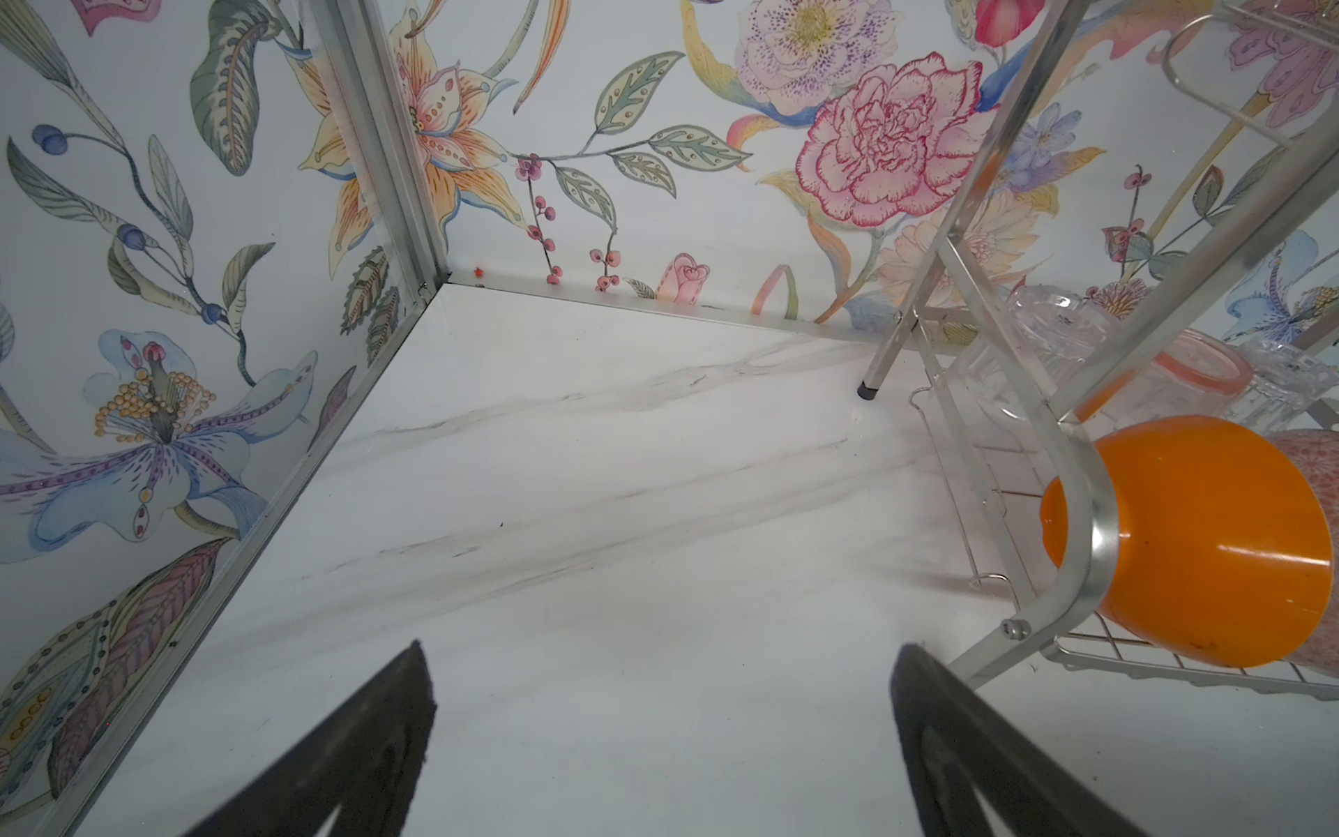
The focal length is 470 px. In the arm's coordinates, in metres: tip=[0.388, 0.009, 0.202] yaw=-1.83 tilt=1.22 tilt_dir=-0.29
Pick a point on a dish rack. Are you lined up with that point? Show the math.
Dish rack: at (1057, 626)
Going straight down, the gripper lands at: (625, 797)
Error right in the picture ~ 0.186 m
Error up in the picture ~ 0.046 m
Picture right, in the arm's axes = (cos(yaw), sin(yaw)) = (cos(-1.83), sin(-1.83)) = (-0.256, -0.967)
Picture up, in the arm's axes = (-sin(yaw), cos(yaw)) = (0.967, -0.256)
Move = error right * picture right + error up * picture up = 0.186 * (-0.256, -0.967) + 0.046 * (0.967, -0.256) = (-0.003, -0.192) m
Target = tip + move = (0.388, 0.009) + (-0.003, -0.192) = (0.385, -0.183) m
Distance to move = sqrt((-0.003)**2 + (-0.192)**2) = 0.192 m
Lined up (within 0.02 m)? 0.192 >= 0.02, so no
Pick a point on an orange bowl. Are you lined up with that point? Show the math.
Orange bowl: at (1220, 515)
Going straight down, the gripper lands at: (625, 797)
Error right in the picture ~ 0.256 m
Error up in the picture ~ 0.078 m
Picture right, in the arm's axes = (cos(yaw), sin(yaw)) = (cos(-1.83), sin(-1.83)) = (-0.256, -0.967)
Picture up, in the arm's axes = (-sin(yaw), cos(yaw)) = (0.967, -0.256)
Move = error right * picture right + error up * picture up = 0.256 * (-0.256, -0.967) + 0.078 * (0.967, -0.256) = (0.010, -0.268) m
Target = tip + move = (0.388, 0.009) + (0.010, -0.268) = (0.398, -0.259) m
Distance to move = sqrt(0.010**2 + (-0.268)**2) = 0.268 m
Lined up (within 0.02 m)? 0.268 >= 0.02, so no
